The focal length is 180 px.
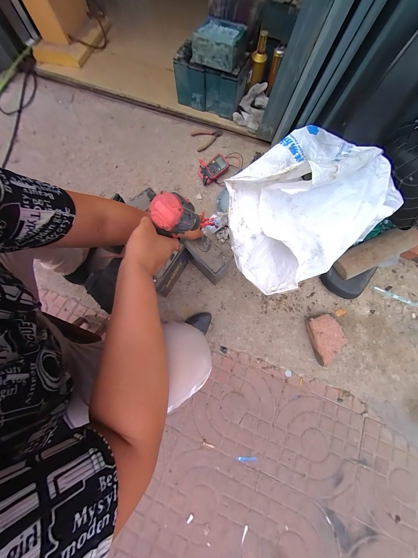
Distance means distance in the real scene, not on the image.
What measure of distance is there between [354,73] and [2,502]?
96.2 centimetres

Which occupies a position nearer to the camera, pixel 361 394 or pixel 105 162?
pixel 361 394

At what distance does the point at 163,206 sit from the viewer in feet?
0.98

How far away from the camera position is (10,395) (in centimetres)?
16.6

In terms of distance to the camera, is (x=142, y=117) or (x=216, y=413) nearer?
(x=216, y=413)

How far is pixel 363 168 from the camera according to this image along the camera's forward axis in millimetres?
476

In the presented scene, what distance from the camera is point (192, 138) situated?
0.87 meters

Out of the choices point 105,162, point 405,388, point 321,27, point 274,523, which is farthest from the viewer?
point 105,162

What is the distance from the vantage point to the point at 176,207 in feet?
0.95

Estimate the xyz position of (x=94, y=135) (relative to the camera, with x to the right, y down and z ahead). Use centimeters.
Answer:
(-58.3, -72.6, 92.2)

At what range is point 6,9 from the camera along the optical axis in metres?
0.95

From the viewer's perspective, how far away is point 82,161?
90.4 centimetres

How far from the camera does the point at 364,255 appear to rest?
25.28 inches

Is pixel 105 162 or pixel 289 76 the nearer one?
pixel 289 76

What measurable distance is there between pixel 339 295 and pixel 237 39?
1050mm

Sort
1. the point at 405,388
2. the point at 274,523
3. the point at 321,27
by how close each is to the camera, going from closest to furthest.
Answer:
the point at 321,27
the point at 274,523
the point at 405,388

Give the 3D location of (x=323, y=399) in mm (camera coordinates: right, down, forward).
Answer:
(422, 442, 666)

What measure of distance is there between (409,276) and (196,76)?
4.017 ft

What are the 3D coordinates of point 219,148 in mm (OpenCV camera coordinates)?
(52, -616, 857)

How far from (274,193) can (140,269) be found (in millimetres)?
373

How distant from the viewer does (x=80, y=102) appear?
3.064 ft

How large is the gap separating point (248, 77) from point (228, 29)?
197 mm
